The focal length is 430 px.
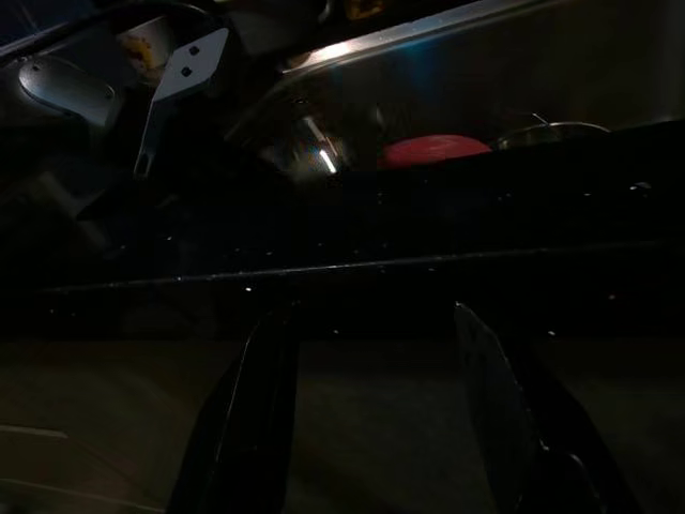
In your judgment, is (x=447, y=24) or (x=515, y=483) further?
(x=447, y=24)

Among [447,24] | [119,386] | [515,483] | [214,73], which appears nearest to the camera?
[515,483]

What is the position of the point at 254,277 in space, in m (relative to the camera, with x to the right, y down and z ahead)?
(-0.036, 0.013, 0.184)

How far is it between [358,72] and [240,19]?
0.547 feet

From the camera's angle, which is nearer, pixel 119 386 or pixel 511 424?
pixel 511 424

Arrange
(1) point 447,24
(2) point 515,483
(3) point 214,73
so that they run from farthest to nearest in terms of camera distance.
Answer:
(1) point 447,24 > (3) point 214,73 > (2) point 515,483

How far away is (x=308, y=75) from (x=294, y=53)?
0.144 ft

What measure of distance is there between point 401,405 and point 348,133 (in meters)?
0.418

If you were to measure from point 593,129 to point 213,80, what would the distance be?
0.452m

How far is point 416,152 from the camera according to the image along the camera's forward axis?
1.813 ft

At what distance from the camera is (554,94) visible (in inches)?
19.53

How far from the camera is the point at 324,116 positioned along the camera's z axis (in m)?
0.583

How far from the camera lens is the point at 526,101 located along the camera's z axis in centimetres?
50.9

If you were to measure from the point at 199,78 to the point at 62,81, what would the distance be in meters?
0.096

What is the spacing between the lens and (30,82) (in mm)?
255

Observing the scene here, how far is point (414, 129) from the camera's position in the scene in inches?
21.99

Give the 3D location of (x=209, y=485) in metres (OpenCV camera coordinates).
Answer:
(-0.018, 0.033, 0.060)

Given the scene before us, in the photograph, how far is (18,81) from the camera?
0.836 feet

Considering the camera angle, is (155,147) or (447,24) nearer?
(155,147)

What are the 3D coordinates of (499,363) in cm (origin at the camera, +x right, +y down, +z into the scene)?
(3.0, 2.2, 8.2)

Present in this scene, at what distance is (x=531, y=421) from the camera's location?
0.069 metres

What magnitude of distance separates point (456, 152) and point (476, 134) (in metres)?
0.046

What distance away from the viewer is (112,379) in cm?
33.4
